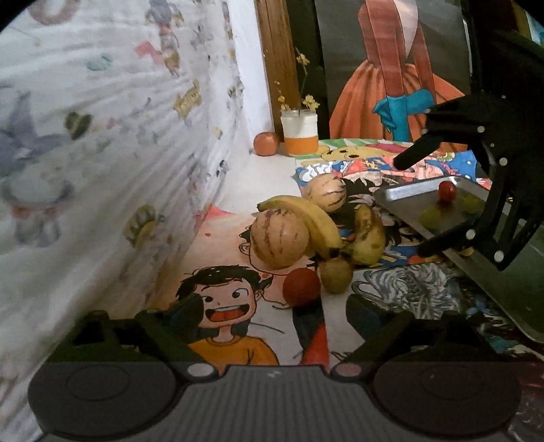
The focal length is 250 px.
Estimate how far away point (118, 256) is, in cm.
11.6
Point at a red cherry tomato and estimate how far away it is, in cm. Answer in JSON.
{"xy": [446, 187], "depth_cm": 28.7}
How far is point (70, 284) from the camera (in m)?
0.08
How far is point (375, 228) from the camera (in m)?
0.21
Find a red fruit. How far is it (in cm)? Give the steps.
Location: (301, 284)
Edges: (283, 295), (318, 277)
Size in pixels = sqrt((318 - 283)^2 + (295 - 277)^2) = 39 px
True size: about 3.0 cm
Depth = focal length * true size / size in pixels = 250 * 3.0 / 39 = 19.2 cm
